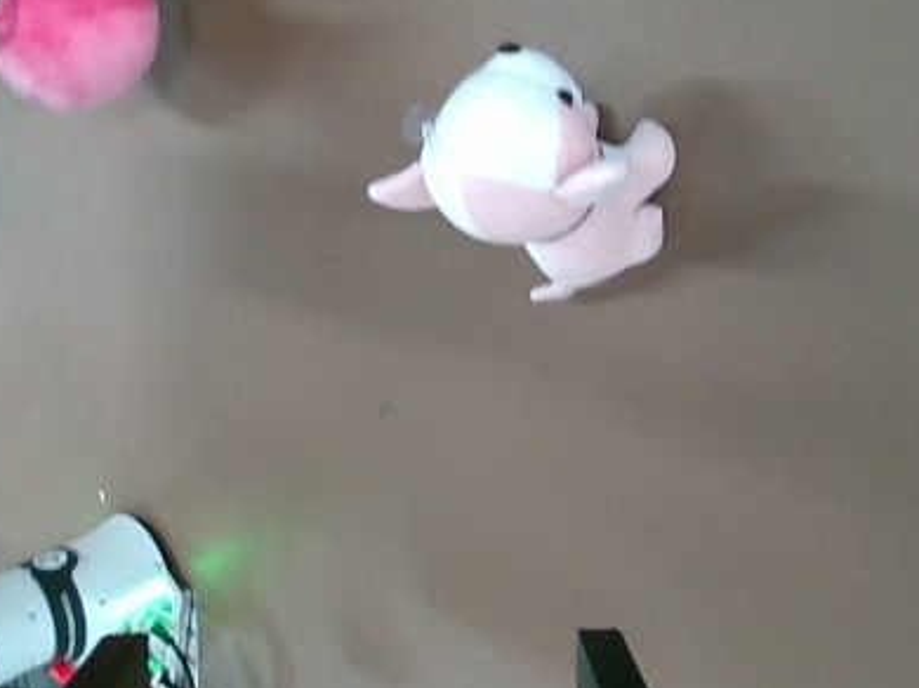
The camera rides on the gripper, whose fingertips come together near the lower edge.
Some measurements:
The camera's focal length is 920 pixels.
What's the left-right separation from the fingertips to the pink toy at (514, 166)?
About 6.5 cm to the right.
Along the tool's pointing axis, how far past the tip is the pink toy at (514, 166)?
Estimated 35.7 cm.
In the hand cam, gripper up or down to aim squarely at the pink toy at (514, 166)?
It has to go up to point at the pink toy at (514, 166).
